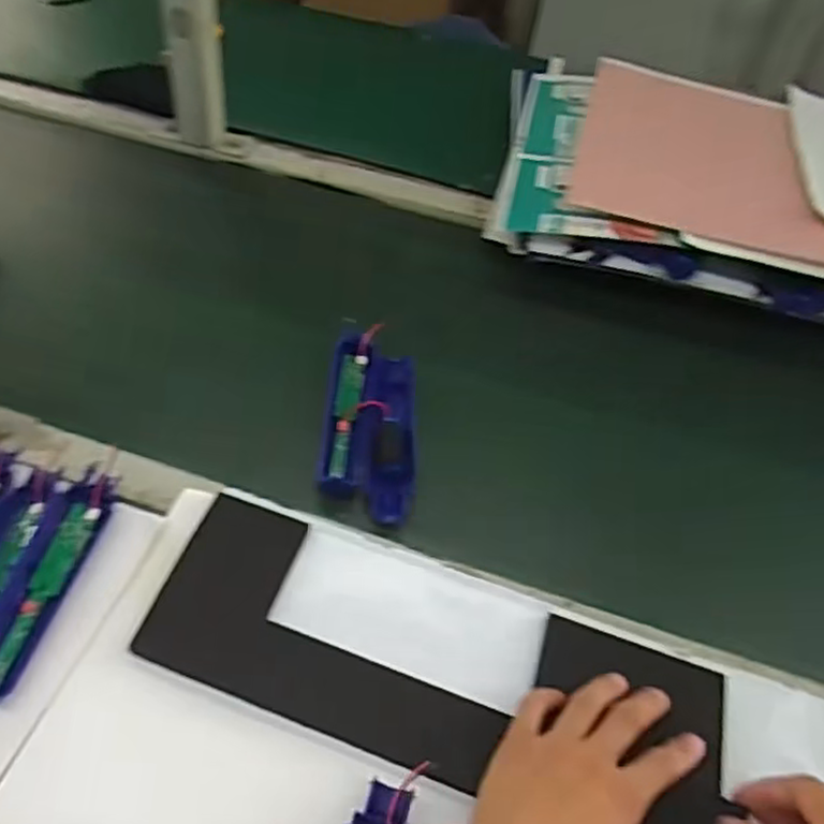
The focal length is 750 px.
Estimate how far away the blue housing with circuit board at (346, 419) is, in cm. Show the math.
Edges: (359, 331), (331, 497)
True size ≈ 14.2 cm
Size in the image = √((359 − 331)² + (497 − 331)²) = 168 px
Distance from the camera = focal length × true size / size in the image = 750 × 14.2 / 168 = 63.4 cm
